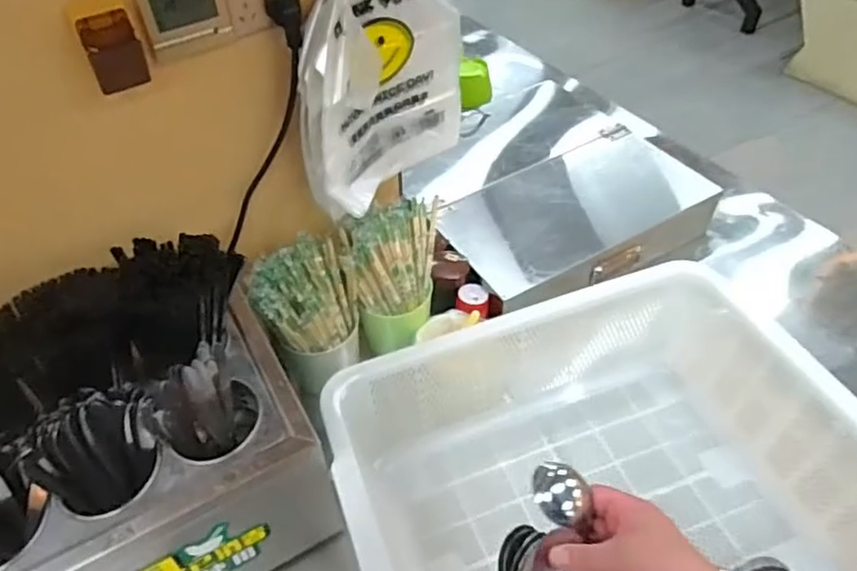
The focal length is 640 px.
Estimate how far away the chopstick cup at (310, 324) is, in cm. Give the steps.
Edges: (306, 234), (306, 396)
True size ≈ 22.7 cm
Size in the image = 396 − 234 = 162 px
Distance = focal length × true size ÷ size in the image = 640 × 22.7 ÷ 162 = 89.7 cm
